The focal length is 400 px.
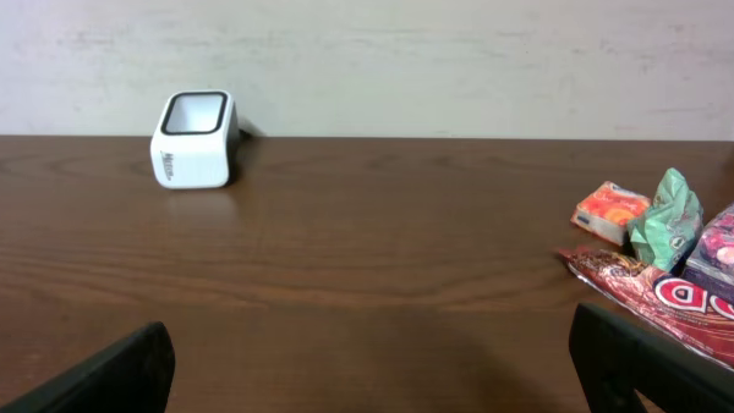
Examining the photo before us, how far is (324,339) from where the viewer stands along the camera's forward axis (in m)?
0.298

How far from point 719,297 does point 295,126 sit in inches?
20.24

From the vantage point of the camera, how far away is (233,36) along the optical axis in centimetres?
53.0

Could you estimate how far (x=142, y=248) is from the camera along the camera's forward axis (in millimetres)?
384

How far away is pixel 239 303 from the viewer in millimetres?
327

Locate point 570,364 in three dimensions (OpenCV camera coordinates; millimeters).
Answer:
(143, 111, 281)

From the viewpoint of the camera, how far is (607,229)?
1.285 ft

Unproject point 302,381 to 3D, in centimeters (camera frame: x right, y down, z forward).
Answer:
(-4.4, 11.9, 26.8)

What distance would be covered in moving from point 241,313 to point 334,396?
0.106 m

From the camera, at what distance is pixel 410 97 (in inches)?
22.38

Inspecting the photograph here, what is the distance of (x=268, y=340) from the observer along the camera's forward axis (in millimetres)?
297

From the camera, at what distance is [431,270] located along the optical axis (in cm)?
36.1

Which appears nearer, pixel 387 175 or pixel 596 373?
pixel 596 373

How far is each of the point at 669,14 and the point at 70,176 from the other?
2.627ft

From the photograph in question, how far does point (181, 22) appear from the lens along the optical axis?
52.2 cm

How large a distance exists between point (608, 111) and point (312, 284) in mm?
500

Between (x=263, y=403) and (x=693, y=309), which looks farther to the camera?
(x=693, y=309)

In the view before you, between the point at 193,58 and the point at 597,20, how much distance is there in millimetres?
541

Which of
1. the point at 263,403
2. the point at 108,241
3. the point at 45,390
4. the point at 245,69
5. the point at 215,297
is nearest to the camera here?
the point at 45,390

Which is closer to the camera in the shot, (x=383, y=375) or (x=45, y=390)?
(x=45, y=390)

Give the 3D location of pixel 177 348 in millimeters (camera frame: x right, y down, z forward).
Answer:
(-139, 105, 288)

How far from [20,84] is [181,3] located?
0.295 m

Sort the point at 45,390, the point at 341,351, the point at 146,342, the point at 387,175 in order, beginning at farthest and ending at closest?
the point at 387,175 → the point at 341,351 → the point at 146,342 → the point at 45,390
